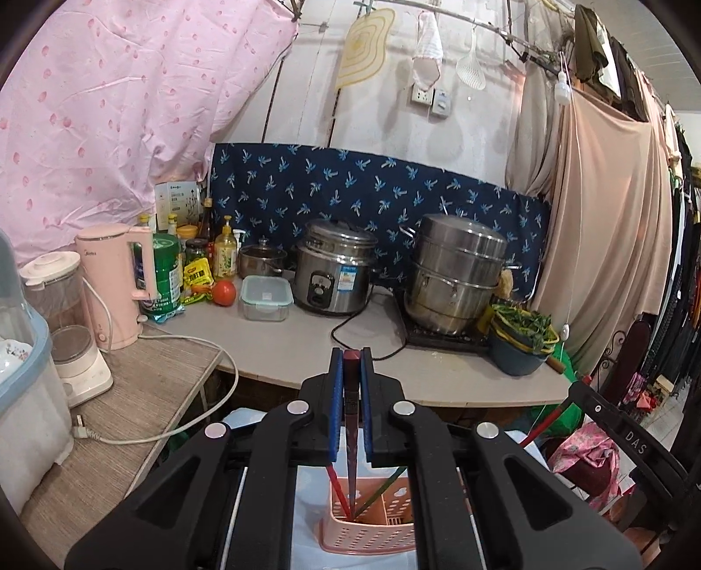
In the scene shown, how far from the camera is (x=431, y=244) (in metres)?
0.706

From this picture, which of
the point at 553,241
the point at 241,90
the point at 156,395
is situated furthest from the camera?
the point at 553,241

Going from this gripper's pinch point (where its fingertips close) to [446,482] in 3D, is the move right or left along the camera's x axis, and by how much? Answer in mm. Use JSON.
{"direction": "right", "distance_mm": 22}

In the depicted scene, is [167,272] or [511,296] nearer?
[167,272]

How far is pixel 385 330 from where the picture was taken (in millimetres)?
810

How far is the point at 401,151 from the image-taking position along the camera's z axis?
1007 millimetres

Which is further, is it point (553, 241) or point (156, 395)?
point (553, 241)

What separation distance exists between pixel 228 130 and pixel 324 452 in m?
1.261

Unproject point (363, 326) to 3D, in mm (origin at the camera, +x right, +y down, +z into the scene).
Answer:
(37, 127, 803)

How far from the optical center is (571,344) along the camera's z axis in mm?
1012

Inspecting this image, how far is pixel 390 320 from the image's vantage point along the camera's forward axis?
881mm

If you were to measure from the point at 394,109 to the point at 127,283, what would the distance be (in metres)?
1.104

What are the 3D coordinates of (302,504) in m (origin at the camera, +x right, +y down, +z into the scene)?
(-0.074, 0.331, 0.301)

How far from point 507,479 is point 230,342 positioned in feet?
2.115

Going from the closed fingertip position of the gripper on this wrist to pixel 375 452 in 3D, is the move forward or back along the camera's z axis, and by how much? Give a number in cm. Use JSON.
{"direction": "back", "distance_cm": 6.6}

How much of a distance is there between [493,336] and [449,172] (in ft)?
2.029

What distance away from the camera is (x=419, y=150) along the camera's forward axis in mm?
1004

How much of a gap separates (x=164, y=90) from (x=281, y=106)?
0.536 m

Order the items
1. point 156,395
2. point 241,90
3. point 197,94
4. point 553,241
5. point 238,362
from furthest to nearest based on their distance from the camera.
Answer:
point 553,241
point 241,90
point 197,94
point 238,362
point 156,395

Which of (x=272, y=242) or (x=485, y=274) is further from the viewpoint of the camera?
(x=272, y=242)

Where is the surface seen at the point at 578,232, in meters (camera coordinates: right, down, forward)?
(0.914, -0.211, 0.781)

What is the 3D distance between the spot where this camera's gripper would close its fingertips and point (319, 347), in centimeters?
55.2

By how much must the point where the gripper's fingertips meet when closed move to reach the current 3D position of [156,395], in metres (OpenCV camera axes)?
(-0.335, 0.156, 0.213)

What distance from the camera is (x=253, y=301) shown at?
2.223 ft

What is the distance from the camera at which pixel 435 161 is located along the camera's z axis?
1018 mm

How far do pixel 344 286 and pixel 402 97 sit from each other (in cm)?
83.6

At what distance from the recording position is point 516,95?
884mm
